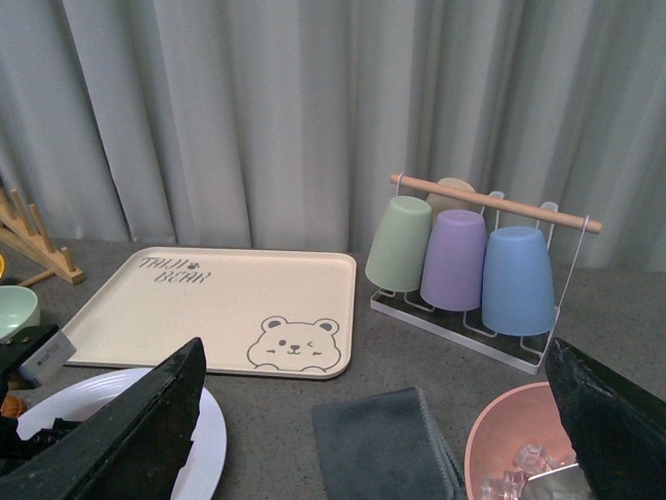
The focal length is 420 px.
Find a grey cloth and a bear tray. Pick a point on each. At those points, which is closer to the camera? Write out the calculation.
Grey cloth: pixel (380, 442), depth ≈ 40.0 cm
Bear tray: pixel (225, 301), depth ≈ 61.6 cm
Depths: 40.0 < 61.6
Answer: grey cloth
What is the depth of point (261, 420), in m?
0.43
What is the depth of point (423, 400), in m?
0.43
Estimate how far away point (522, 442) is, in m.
0.35
